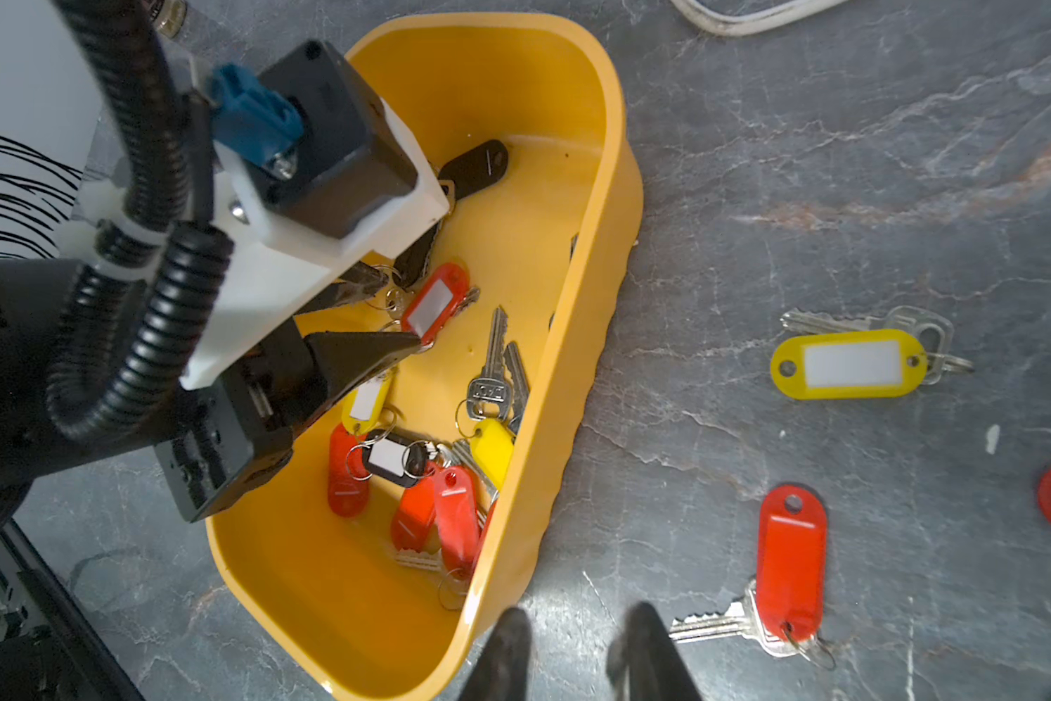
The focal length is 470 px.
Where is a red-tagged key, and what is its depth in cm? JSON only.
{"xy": [790, 567], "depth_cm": 16.9}
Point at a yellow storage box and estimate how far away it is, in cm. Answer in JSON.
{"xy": [476, 77], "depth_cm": 21.3}
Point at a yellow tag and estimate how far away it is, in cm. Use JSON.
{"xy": [354, 414], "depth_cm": 25.6}
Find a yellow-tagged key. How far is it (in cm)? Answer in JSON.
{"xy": [860, 364], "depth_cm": 16.7}
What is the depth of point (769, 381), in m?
0.182
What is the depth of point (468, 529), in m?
0.222
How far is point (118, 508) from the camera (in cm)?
37.6
